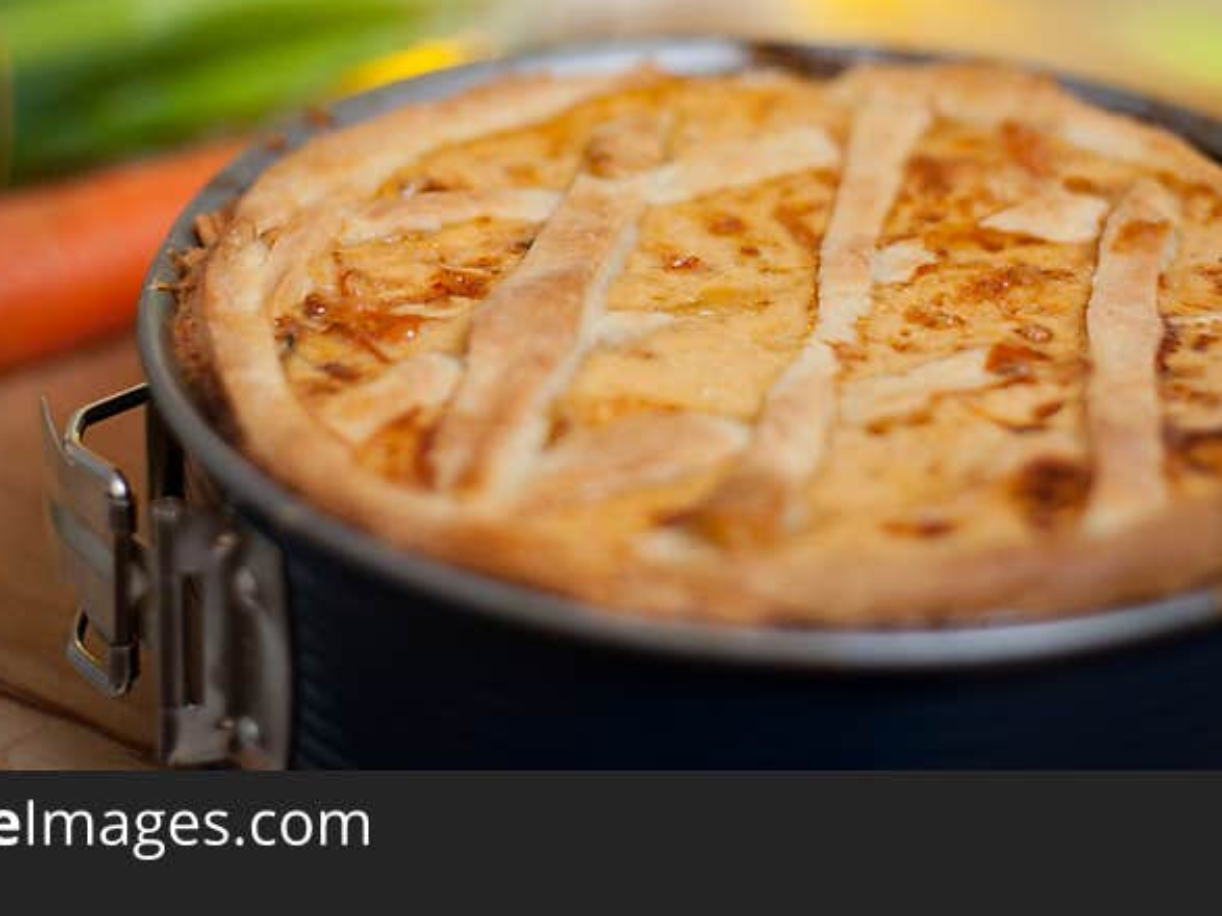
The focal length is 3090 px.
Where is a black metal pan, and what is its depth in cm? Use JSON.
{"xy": [725, 696], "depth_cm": 45.0}
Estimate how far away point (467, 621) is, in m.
0.455
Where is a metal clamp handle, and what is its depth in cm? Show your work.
Position in the image: (169, 598)
Edges: (44, 402), (265, 765)
Size in the image = √((265 - 44)² + (765 - 402)²) = 425 px
Physical size ≈ 6.8 cm
Distance = focal length · physical size / size in the image = 3090 · 6.8 / 425 = 49.4 cm
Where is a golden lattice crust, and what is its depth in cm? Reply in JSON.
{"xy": [804, 346], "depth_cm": 53.0}
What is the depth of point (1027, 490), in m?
0.483
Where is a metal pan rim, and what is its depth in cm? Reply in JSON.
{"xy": [877, 640], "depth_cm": 43.9}
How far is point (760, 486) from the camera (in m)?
0.479
